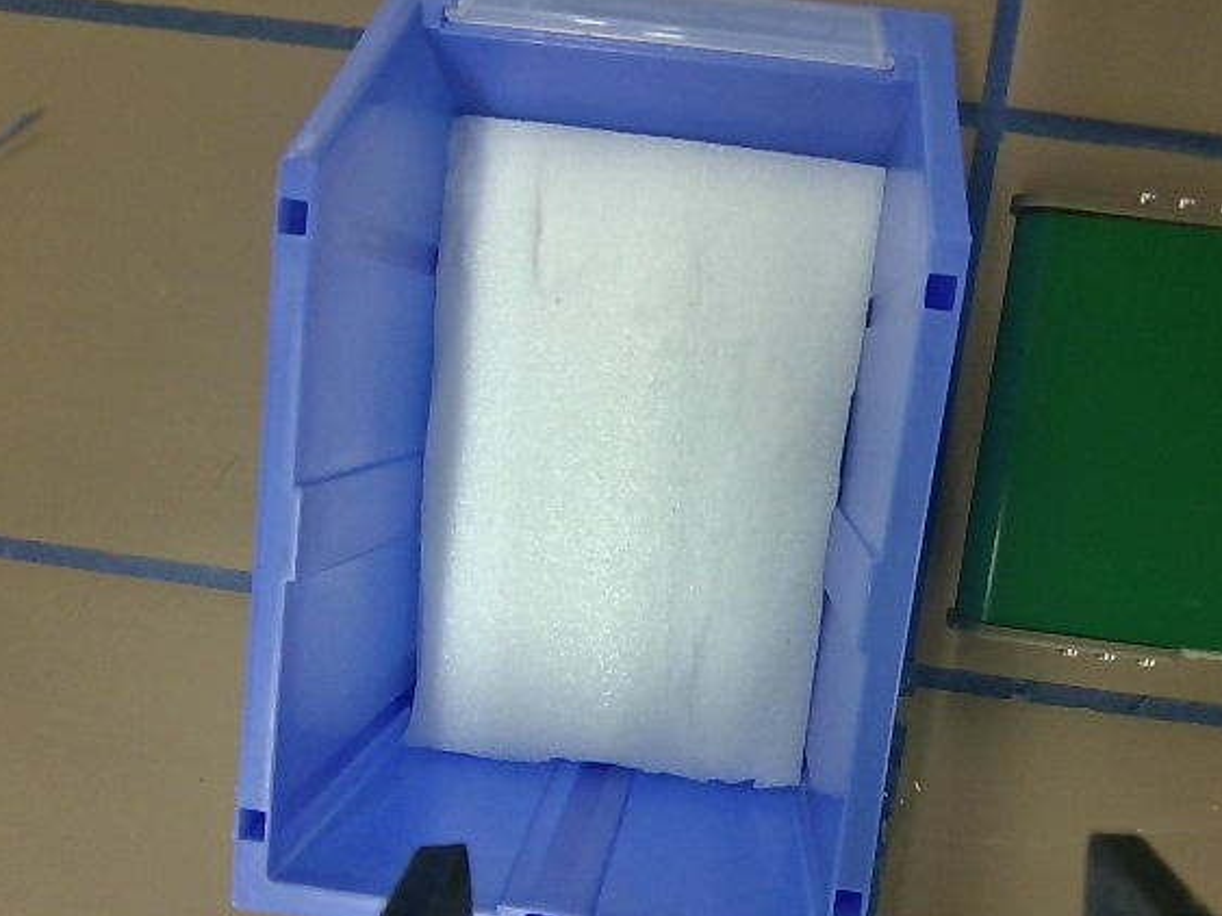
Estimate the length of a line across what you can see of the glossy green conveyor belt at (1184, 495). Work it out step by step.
True size ≈ 15.2 cm
Opposite edges: (1167, 645), (1215, 229)
Apparent size = √((1215 - 1167)² + (645 - 229)²) = 419 px
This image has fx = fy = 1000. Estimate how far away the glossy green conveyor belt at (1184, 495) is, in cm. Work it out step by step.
Distance = focal length × true size / apparent size = 1000 × 15.2 / 419 = 36.3 cm
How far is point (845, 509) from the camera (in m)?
0.390
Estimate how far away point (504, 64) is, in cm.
37.0
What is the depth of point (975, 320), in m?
0.425
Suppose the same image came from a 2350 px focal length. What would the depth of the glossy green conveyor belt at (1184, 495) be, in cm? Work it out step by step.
Distance = focal length × true size / apparent size = 2350 × 15.2 / 419 = 85.3 cm
